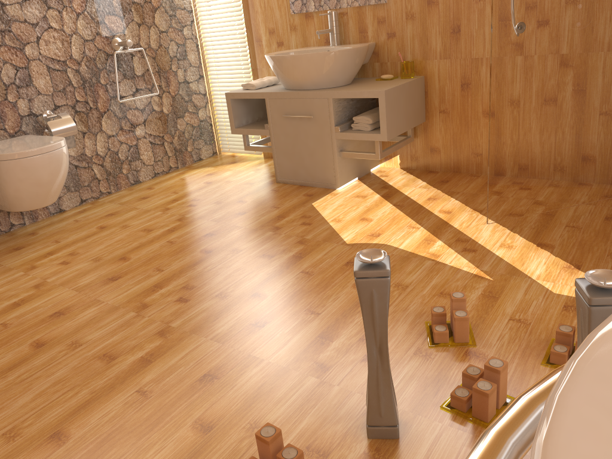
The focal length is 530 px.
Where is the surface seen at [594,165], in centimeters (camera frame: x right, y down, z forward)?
(131, -29, 240)

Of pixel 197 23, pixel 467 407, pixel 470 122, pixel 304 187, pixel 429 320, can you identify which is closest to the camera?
pixel 467 407

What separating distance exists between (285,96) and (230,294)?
58.1 inches

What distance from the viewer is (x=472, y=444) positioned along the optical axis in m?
1.24

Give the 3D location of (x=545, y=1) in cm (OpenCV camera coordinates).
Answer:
(94, -89, 207)

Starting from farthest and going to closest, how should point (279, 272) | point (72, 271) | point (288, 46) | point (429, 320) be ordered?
point (288, 46) > point (72, 271) > point (279, 272) > point (429, 320)

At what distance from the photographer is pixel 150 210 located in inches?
124

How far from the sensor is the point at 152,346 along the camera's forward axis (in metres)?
1.78

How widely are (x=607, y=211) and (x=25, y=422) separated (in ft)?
7.96

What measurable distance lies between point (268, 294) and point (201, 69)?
8.38 feet

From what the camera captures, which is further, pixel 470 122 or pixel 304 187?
pixel 304 187

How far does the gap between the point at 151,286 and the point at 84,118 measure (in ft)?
5.32

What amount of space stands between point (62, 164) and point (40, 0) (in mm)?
1019

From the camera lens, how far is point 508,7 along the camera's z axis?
80.4 inches

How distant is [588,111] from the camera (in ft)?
7.52

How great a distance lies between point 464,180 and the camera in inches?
119

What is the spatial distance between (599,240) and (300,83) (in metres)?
1.76

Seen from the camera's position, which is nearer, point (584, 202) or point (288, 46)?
point (584, 202)

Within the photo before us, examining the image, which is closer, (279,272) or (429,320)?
(429,320)

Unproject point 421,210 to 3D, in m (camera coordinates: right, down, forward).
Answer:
(0.58, -0.10, 2.68)

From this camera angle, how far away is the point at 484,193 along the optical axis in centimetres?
281

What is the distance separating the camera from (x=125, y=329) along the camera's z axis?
1904 mm

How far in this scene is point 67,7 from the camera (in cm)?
313
